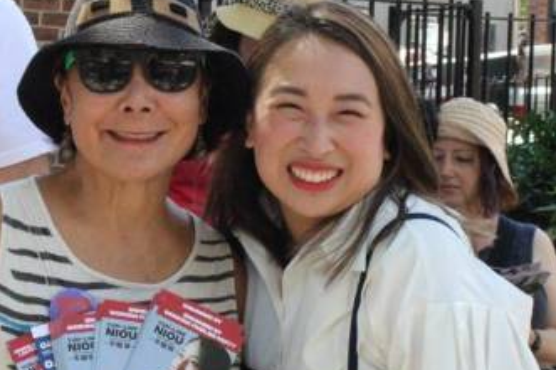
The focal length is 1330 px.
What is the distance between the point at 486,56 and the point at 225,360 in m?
8.04

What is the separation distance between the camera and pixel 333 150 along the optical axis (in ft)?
7.10

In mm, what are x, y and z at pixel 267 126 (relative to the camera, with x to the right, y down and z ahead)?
(-17, -96, 2227)

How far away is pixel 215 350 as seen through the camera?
6.65ft

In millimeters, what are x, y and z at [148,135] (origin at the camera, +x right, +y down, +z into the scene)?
(-212, -81, 2180)

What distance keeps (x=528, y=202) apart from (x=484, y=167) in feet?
6.70

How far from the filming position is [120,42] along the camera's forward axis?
211 centimetres

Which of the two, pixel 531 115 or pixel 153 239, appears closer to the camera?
pixel 153 239

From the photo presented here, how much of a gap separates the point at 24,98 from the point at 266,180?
0.45 m

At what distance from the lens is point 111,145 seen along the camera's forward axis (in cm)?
217

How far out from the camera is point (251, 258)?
2.30m

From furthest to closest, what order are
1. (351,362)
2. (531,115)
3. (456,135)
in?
(531,115) → (456,135) → (351,362)

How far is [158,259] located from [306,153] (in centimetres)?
31

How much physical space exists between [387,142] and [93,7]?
1.77 ft

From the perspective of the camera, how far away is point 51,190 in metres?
2.22

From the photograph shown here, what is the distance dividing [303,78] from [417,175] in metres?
0.26

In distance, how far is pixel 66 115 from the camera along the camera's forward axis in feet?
7.40

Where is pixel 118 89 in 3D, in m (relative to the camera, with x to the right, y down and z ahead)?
(-0.26, -0.15, 2.16)

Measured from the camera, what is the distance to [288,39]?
2267 mm

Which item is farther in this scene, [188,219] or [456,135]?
[456,135]

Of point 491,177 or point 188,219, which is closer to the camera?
point 188,219

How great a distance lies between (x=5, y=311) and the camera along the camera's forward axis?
6.78 ft

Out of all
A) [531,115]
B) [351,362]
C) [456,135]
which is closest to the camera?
[351,362]
